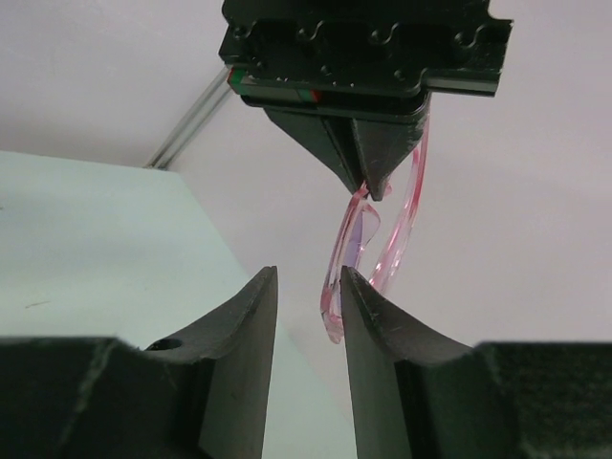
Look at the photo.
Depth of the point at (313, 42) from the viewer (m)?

0.10 m

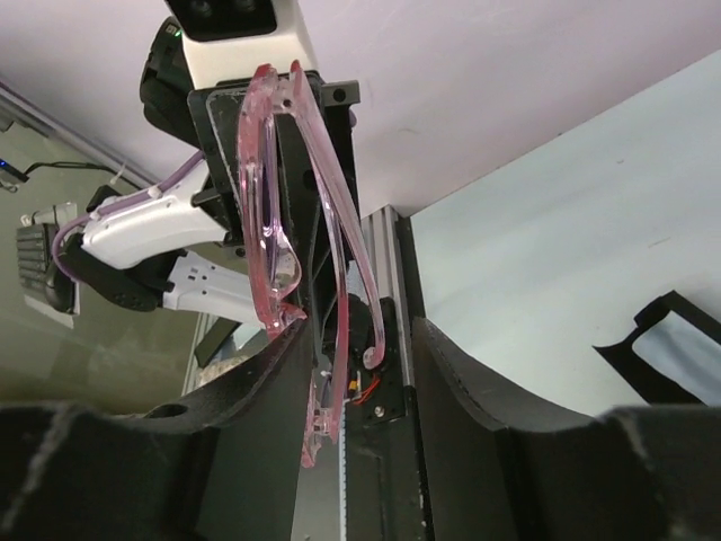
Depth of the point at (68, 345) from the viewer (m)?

1.59 m

